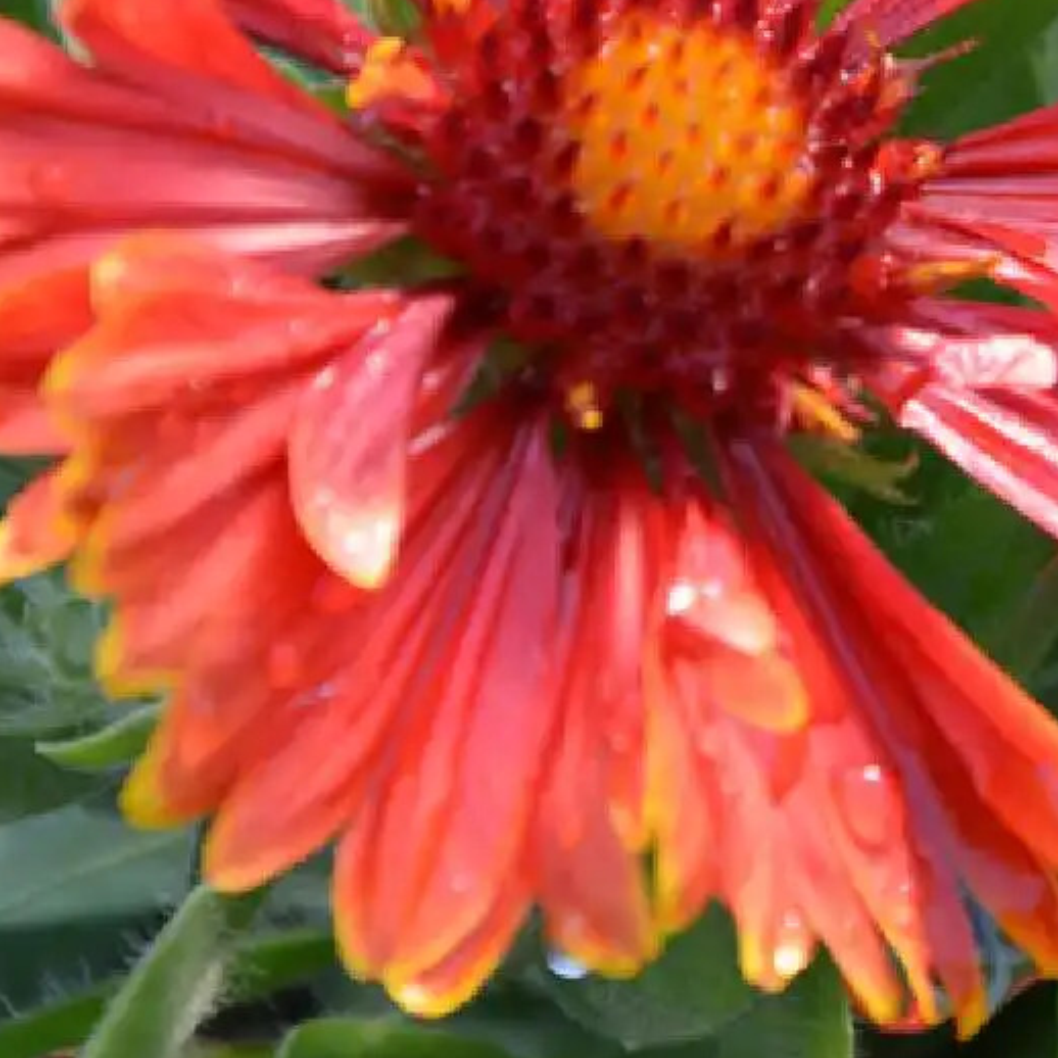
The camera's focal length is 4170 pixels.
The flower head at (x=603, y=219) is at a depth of 7 inches.
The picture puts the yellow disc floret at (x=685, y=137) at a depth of 7 inches.
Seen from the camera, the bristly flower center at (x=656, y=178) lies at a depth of 7 inches.
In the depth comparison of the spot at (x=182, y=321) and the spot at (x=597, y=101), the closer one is the spot at (x=182, y=321).
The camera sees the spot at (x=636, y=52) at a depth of 7 inches.
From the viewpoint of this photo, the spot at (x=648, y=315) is 7 inches away.
